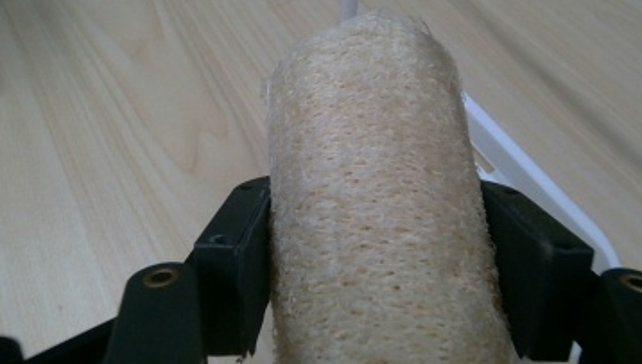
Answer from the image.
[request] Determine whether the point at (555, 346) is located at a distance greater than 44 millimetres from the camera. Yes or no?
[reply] yes
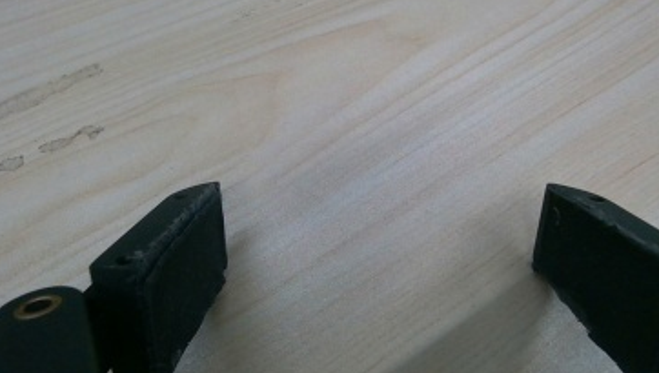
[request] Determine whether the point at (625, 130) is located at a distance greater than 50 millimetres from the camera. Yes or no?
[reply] yes
